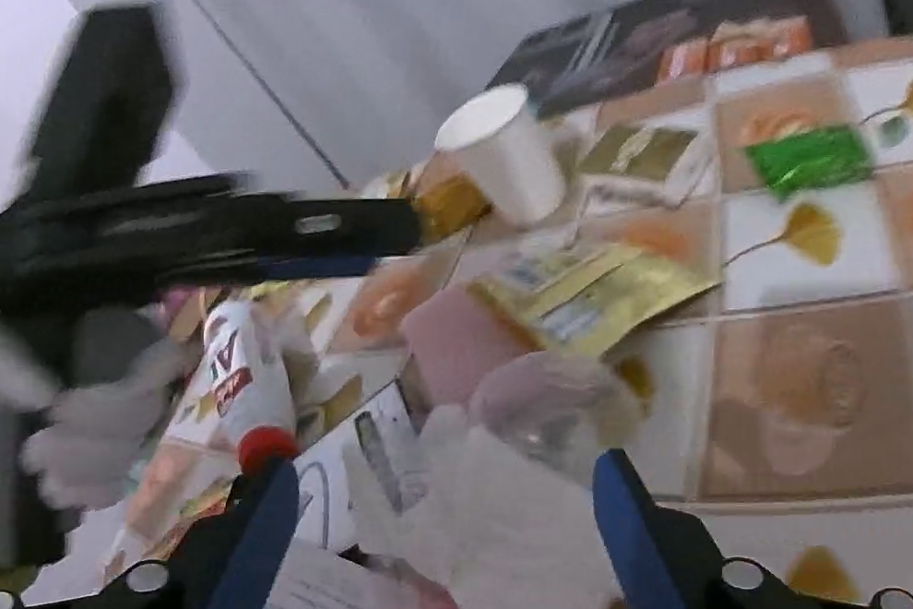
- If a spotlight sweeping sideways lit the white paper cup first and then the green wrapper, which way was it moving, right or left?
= right
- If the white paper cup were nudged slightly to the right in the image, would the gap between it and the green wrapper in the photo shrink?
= yes
